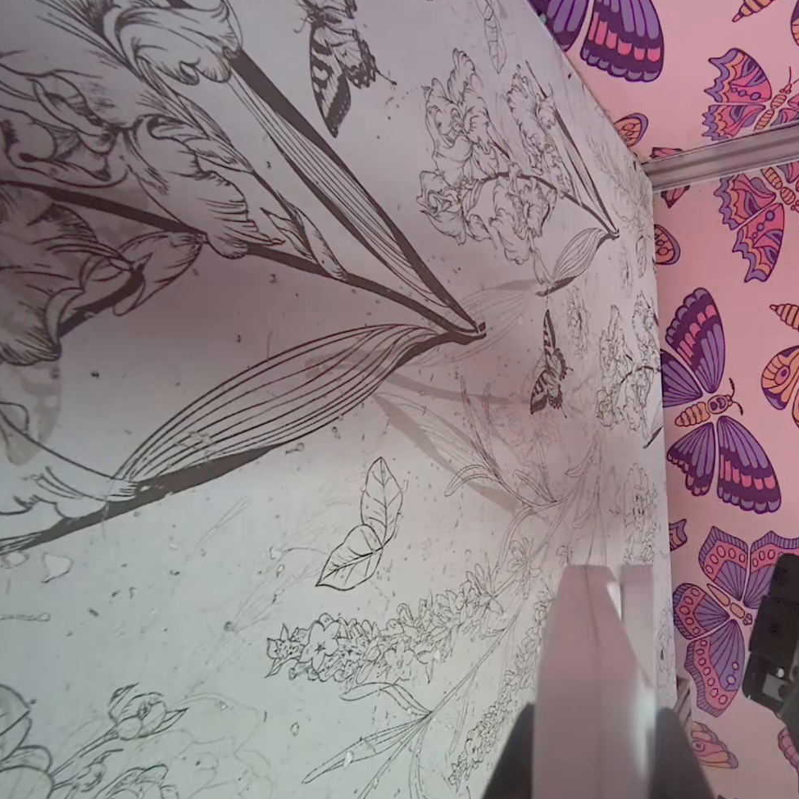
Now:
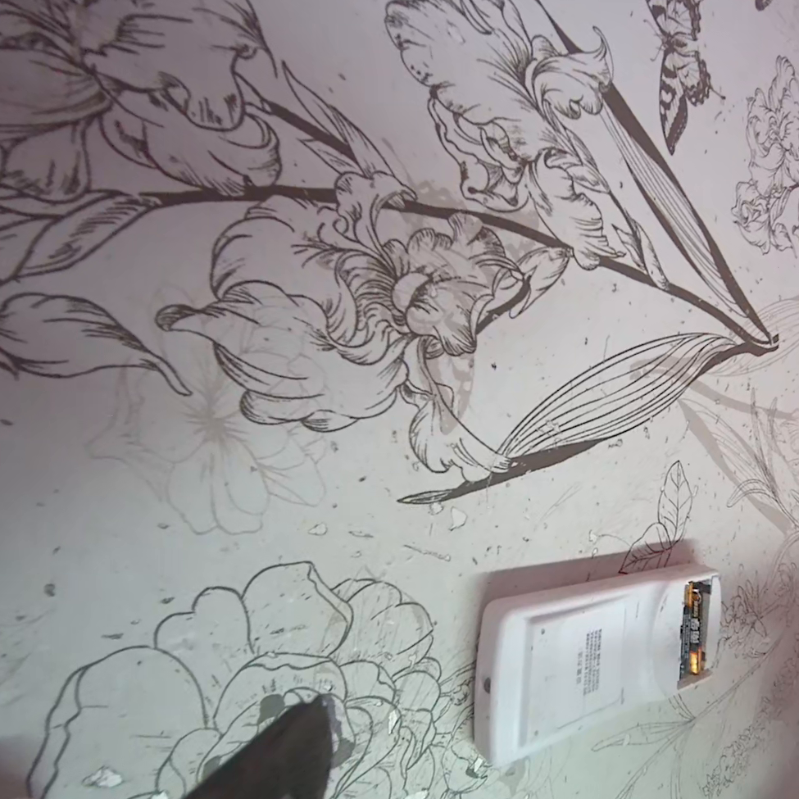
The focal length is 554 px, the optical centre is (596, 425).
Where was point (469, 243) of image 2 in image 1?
[30, 224]
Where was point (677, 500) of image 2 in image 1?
[383, 498]
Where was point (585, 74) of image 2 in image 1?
[200, 34]
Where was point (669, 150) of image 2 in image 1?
[331, 131]
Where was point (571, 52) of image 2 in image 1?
[175, 5]
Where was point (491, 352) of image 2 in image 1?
[88, 358]
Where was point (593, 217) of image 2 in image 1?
[233, 199]
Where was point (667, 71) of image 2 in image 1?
[318, 46]
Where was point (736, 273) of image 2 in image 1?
[429, 262]
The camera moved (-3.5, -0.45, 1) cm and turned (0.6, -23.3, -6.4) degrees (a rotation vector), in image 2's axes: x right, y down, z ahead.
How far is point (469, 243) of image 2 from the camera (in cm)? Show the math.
Match in image 1: (30, 224)
Lens distortion: small, but non-square pixels can throw off triangulation
Estimated depth ≈ 20.4 cm
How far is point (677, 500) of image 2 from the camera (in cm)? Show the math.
Match in image 1: (383, 498)
Lens distortion: small
Corrected for the turn = (383, 498) rotated by (-0.6, 23.3, 6.4) degrees = (611, 488)
Parallax in x = 611 - 677 = -66 px
Pixels from centre = 611 - 596 = 15 px
Depth = (focal length * move right - pixels from centre * move ahead) / parallax = (554 * (-3.5) - 15 * 1) / (-66) = (-1939 - 15) / (-66) = -1954 / (-66) = 29.6 cm
